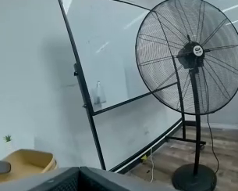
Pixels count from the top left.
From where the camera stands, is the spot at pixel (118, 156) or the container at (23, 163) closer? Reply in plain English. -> Comparing how far the spot at pixel (118, 156) and the container at (23, 163) are from the camera, the nearer is the container at (23, 163).
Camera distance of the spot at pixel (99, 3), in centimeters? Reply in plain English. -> Along the camera's viewing axis, the spot at pixel (99, 3) is 86.4 centimeters out.
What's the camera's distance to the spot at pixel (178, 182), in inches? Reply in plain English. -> In camera coordinates, the spot at pixel (178, 182) has a depth of 36.0 inches.
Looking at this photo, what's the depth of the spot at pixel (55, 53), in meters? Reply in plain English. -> The depth of the spot at pixel (55, 53) is 0.878 meters.
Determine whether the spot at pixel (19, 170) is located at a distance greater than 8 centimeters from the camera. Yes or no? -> yes
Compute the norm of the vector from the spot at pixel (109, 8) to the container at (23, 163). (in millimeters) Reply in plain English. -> The segment joining the spot at pixel (109, 8) and the container at (23, 163) has a length of 1175 millimeters.
